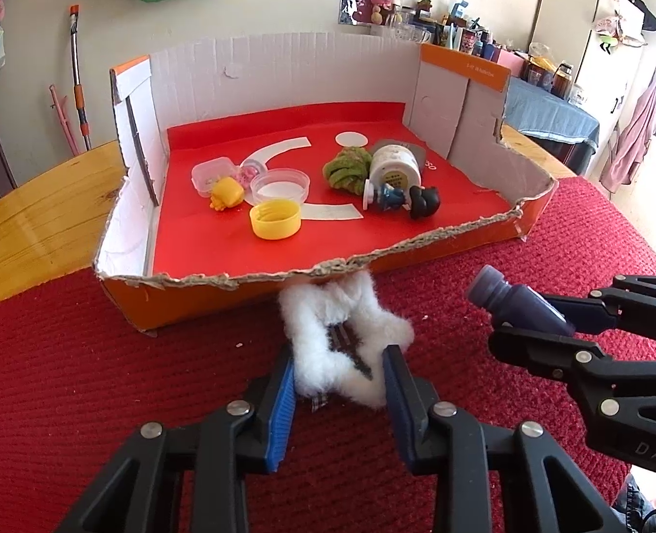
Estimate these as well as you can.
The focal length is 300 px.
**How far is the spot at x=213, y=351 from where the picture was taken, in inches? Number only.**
5.1

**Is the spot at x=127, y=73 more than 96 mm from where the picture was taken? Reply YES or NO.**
YES

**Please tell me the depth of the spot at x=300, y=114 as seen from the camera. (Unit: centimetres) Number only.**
27.7

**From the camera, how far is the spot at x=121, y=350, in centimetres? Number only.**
12.4

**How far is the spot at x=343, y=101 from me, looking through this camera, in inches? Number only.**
11.1

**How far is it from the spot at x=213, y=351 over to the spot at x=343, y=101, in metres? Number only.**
0.272

